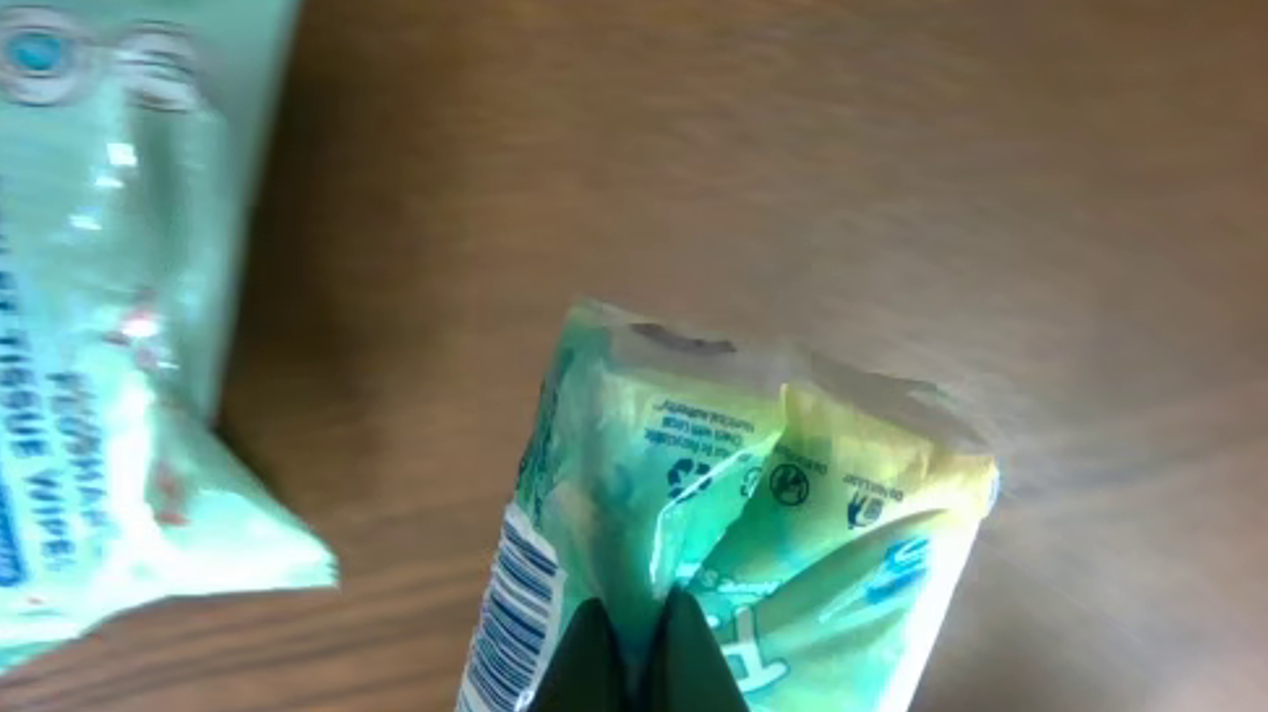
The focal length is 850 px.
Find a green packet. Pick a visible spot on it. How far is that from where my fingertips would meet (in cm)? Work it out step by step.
Where the fingertips would meet: pixel (641, 645), depth ≈ 9.5 cm
Green packet: pixel (763, 475), depth ≈ 9.8 cm
Ahead = object depth - fingertip depth = 9.8 - 9.5 = 0.3 cm
Right of the fingertips ≈ 1.4 cm
Down from the fingertips ≈ -1.9 cm
Total distance = √(ahead² + right² + down²) = √(0.3² + 1.4² + (-1.9)²) = 2.4 cm
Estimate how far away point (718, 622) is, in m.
0.098
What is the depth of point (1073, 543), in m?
0.232
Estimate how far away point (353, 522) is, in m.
0.179
